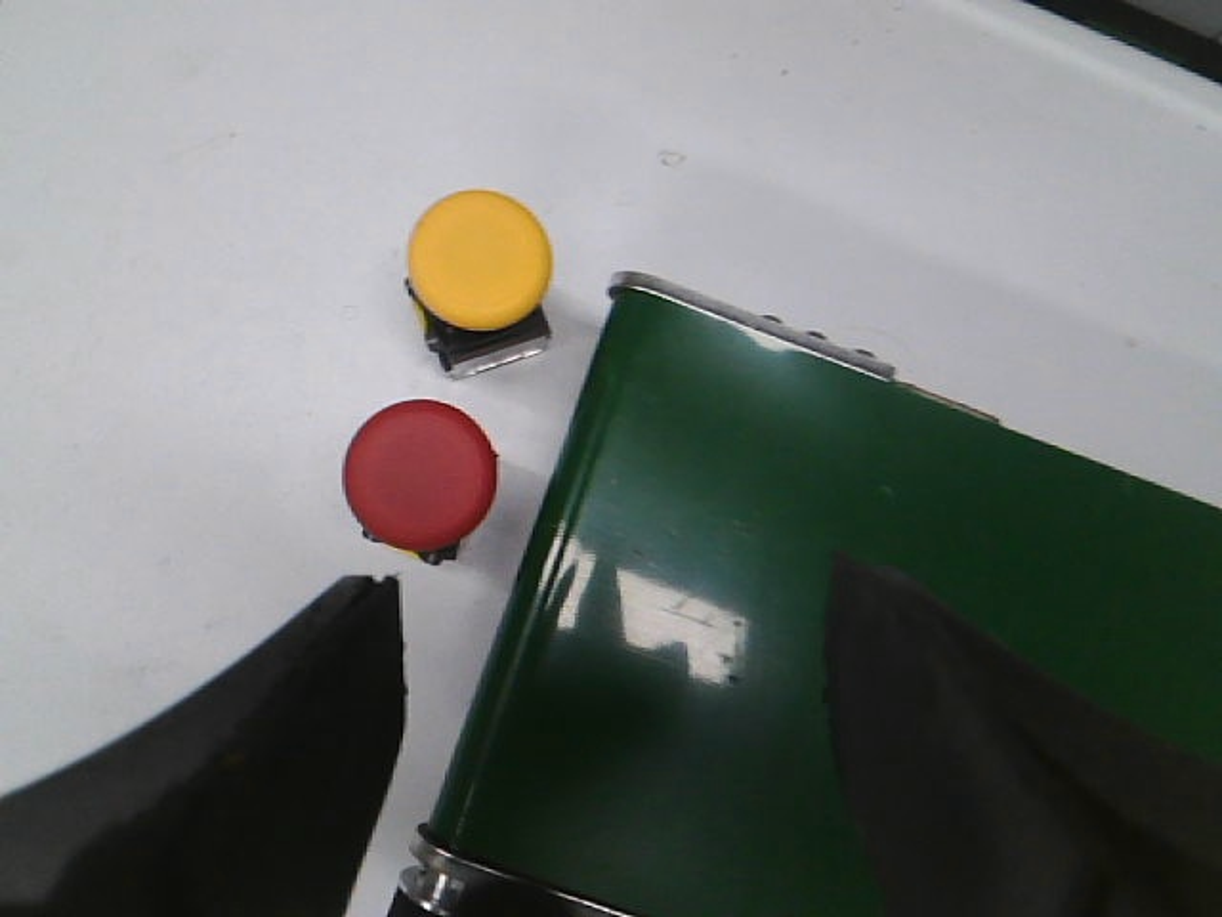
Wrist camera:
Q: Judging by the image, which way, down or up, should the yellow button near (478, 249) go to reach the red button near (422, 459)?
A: down
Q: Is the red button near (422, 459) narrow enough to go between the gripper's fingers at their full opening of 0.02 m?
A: no
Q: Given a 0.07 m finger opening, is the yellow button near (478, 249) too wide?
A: no
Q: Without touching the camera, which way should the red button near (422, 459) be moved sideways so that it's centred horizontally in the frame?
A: right
